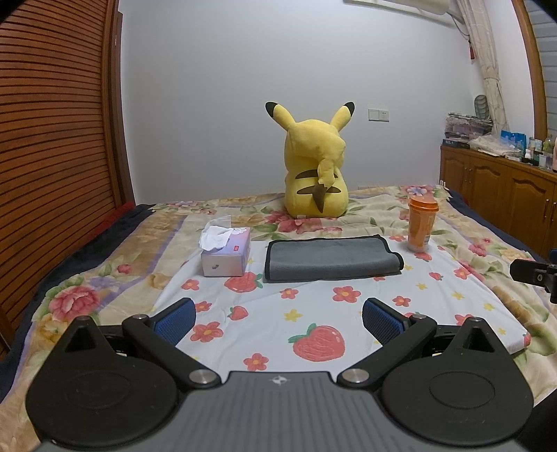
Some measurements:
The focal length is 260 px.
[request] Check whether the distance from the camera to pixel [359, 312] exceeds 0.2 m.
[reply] yep
